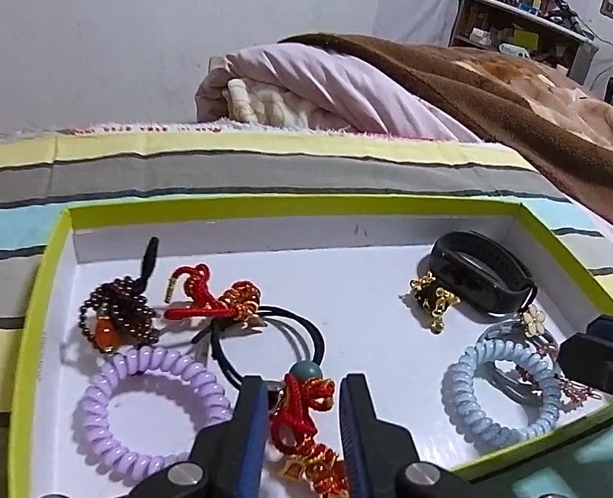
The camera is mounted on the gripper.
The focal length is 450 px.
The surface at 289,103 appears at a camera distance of 60.4 cm.
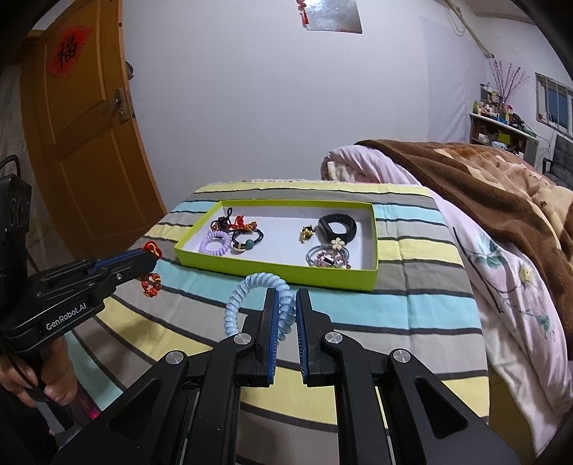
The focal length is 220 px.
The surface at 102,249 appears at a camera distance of 114.7 cm.
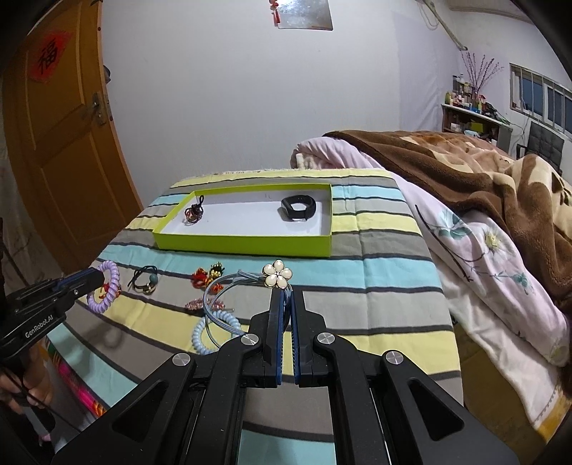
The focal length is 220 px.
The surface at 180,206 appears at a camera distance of 38.7 cm.
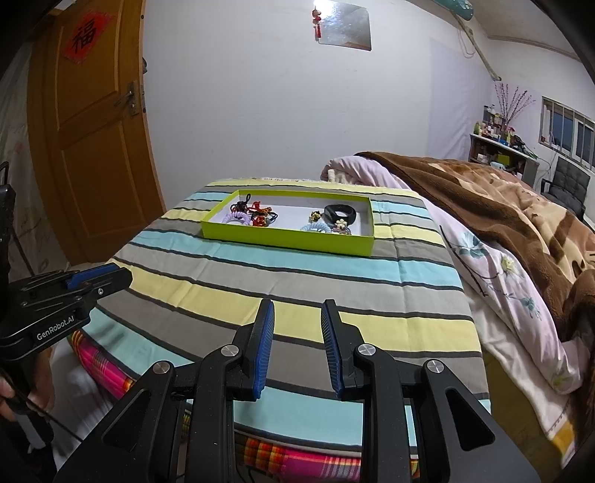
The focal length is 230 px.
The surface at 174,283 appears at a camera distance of 28.5 cm.
